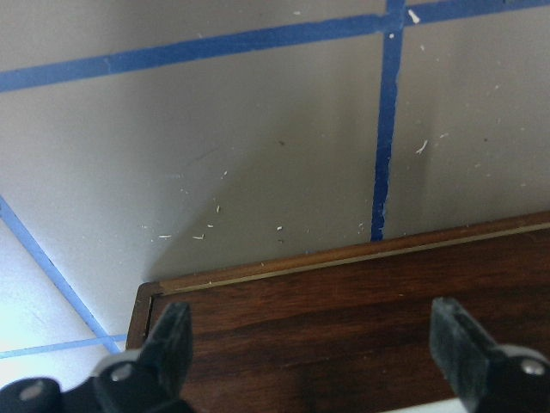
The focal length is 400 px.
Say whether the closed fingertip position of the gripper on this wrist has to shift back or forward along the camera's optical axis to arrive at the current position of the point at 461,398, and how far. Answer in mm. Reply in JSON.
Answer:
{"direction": "back", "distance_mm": 46}

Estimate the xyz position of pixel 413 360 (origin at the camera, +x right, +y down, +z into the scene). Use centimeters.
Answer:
(7.7, 9.0, 23.3)

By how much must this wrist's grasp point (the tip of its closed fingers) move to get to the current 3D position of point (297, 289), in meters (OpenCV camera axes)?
(0.000, 0.020, 0.121)

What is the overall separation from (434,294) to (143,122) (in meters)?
0.208

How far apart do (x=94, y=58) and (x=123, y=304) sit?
0.659ft

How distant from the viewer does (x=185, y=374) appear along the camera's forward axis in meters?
0.134

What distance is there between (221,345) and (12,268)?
0.529ft

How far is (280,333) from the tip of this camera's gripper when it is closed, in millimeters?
107

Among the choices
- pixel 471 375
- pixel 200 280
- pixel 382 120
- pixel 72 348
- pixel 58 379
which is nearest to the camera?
pixel 471 375

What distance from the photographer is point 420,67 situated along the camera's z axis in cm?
21.3

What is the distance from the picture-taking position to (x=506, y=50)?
21.1cm

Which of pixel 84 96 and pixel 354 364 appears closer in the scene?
pixel 84 96

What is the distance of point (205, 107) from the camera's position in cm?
21.7

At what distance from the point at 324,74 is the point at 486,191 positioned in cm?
14.9

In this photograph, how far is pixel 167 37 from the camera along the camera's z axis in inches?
7.52

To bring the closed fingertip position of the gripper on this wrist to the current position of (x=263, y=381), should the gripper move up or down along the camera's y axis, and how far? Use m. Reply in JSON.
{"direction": "down", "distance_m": 0.064}

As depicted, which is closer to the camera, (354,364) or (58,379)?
(354,364)

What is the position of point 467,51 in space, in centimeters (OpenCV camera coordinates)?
(9.7, -8.1, 21.0)

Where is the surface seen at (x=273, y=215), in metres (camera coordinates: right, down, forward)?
(-0.005, 0.007, 0.273)

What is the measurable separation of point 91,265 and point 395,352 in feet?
0.707

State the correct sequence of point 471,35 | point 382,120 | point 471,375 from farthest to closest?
point 382,120
point 471,35
point 471,375

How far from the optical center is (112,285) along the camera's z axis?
30.5cm

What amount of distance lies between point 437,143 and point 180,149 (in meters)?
0.156

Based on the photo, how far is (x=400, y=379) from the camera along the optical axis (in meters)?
0.226

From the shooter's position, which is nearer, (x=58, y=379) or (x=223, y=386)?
(x=223, y=386)

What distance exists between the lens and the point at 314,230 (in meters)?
0.287

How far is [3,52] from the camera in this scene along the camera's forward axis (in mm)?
188
